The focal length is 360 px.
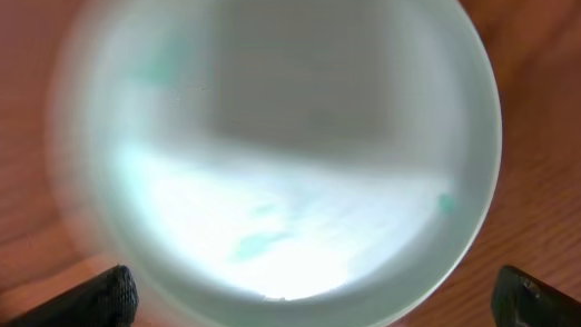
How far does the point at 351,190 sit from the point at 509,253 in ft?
0.272

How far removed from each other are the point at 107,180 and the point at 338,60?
0.126 meters

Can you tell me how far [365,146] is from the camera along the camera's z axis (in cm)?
17.1

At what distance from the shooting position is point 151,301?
0.618 ft

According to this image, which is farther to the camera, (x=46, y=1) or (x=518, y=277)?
(x=46, y=1)

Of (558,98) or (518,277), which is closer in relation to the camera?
(518,277)

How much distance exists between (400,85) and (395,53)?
15 millimetres

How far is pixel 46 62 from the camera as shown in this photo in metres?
0.192

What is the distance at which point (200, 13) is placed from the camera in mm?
177

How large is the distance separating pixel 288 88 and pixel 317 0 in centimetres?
4.5

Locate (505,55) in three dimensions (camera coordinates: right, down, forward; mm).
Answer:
(104, -53, 169)

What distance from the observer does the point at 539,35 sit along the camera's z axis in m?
0.167

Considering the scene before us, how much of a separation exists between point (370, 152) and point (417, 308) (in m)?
0.081

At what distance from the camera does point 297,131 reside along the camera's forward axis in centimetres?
17.4

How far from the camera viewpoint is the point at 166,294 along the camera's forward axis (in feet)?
0.575

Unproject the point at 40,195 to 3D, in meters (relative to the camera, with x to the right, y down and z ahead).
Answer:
(-0.130, 0.017, 0.194)

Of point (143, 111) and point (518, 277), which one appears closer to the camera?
point (518, 277)

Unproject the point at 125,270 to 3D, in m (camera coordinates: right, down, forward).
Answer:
(-0.042, 0.028, 0.095)

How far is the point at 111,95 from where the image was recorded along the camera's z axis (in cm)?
17.6

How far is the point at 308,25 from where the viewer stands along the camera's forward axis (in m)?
0.173

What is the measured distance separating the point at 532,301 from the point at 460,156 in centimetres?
9.8
